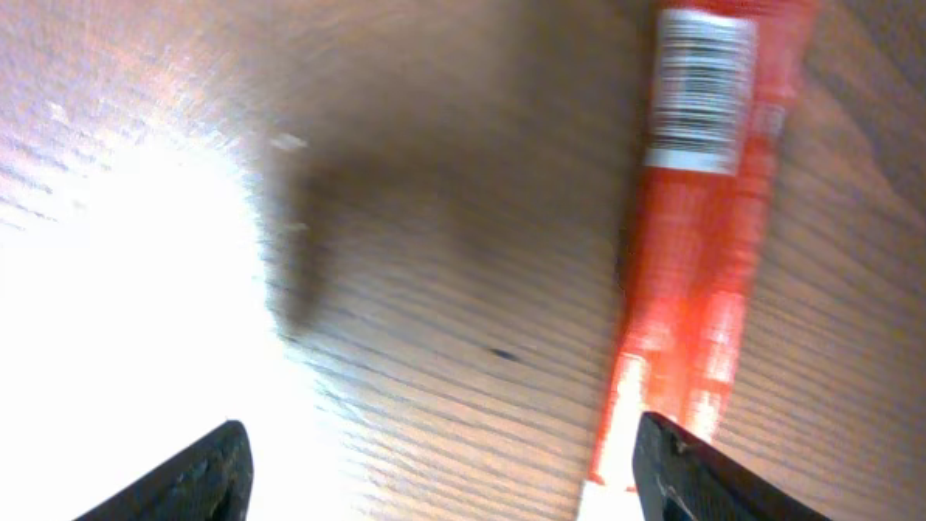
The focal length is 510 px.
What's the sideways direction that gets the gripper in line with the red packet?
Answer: right
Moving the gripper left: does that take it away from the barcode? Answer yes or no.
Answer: yes
